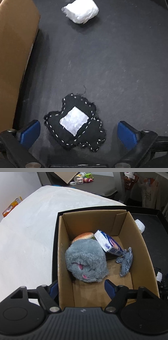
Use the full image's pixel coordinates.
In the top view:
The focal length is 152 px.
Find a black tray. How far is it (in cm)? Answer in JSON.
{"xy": [125, 65], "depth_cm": 18.9}
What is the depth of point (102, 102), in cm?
17.6
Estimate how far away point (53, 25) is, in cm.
23.5
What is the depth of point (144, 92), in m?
0.17
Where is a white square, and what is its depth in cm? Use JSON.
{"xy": [74, 124], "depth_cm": 15.3}
